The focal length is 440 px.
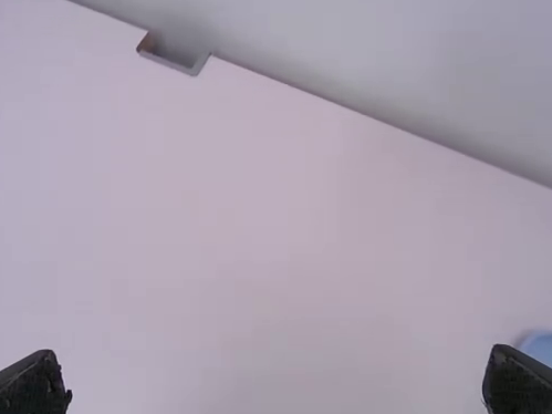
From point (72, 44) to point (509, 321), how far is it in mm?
446

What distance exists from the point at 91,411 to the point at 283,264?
0.163 metres

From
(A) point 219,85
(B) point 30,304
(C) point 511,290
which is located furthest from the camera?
(A) point 219,85

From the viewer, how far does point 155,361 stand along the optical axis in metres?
0.290

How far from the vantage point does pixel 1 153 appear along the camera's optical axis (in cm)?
34.1

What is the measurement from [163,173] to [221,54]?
160 mm

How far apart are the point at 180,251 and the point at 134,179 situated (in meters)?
0.073

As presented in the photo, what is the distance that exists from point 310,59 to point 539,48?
0.608 feet

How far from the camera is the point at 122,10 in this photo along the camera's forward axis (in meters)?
0.443

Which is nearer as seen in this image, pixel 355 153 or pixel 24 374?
pixel 24 374

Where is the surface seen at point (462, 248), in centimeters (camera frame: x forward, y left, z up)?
(36.1, -15.5, -3.5)

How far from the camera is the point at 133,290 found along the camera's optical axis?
1.013 feet

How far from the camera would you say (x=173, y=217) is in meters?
0.338

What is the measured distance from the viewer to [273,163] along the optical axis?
0.372m

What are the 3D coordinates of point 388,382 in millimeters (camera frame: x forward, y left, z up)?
(305, -80, -124)

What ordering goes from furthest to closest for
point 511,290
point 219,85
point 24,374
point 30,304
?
point 219,85, point 511,290, point 30,304, point 24,374

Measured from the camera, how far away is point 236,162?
368mm

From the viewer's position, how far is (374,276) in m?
0.339

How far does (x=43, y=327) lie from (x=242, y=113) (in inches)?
9.15

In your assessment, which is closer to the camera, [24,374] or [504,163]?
[24,374]

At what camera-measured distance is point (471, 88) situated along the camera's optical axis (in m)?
0.371

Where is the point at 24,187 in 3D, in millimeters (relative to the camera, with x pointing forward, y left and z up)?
(332, 194, 15)
